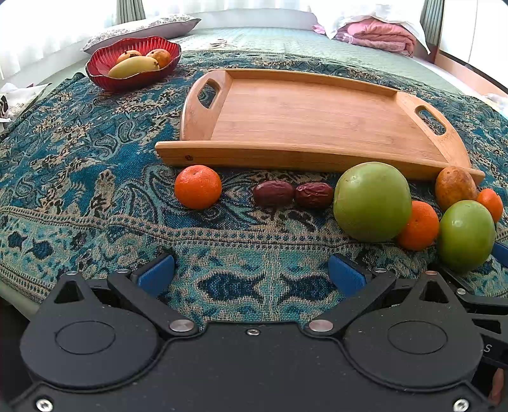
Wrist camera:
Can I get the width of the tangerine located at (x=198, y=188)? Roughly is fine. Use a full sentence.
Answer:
The breadth of the tangerine located at (x=198, y=188) is about 3 cm.
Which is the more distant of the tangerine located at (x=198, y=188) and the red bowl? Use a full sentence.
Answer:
For the tangerine located at (x=198, y=188) versus the red bowl, the deeper object is the red bowl.
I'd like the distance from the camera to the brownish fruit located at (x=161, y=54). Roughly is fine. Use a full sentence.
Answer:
The distance between the camera and the brownish fruit located at (x=161, y=54) comes out to 42 cm.
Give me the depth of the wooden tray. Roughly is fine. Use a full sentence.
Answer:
The depth at the wooden tray is 27 cm.
